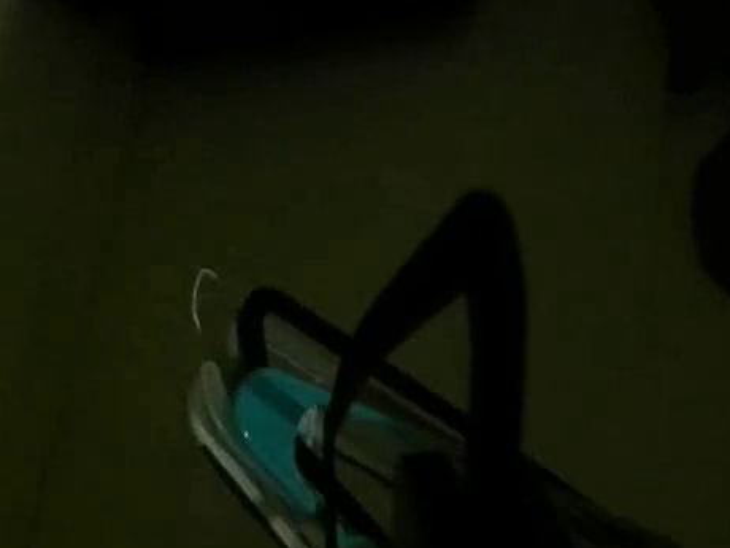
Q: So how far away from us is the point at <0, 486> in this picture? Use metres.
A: 1.23 m.
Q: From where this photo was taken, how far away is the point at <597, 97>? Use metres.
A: 1.25 m.
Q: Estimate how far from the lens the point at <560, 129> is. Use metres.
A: 1.25 m.
